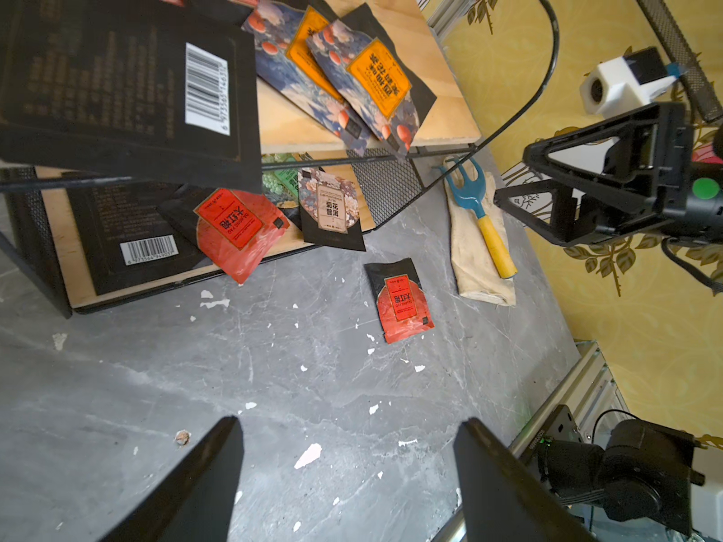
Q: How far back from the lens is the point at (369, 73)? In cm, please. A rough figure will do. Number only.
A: 18
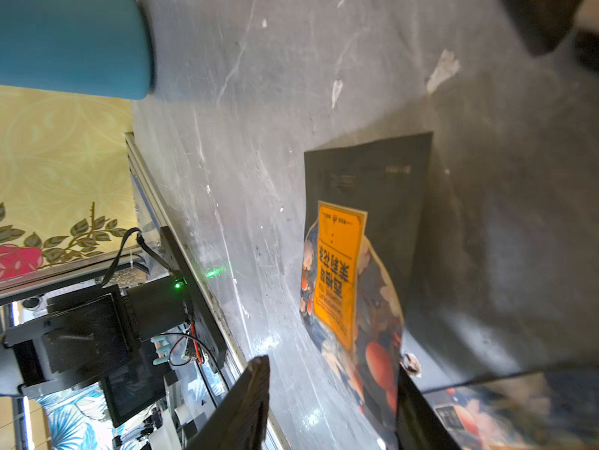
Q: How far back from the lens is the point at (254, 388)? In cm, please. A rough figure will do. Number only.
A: 8
